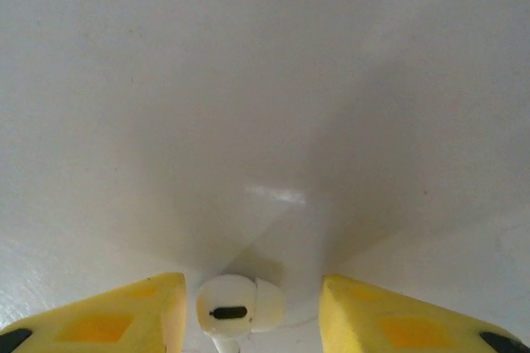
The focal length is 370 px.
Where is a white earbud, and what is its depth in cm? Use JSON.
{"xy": [230, 307], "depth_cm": 8.8}
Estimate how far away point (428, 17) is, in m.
0.063
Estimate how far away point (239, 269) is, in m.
0.097
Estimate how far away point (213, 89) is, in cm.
7.4
